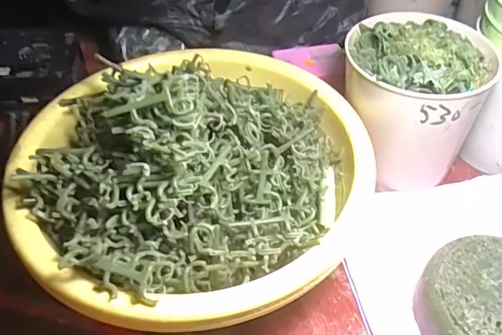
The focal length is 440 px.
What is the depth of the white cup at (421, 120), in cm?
36.5
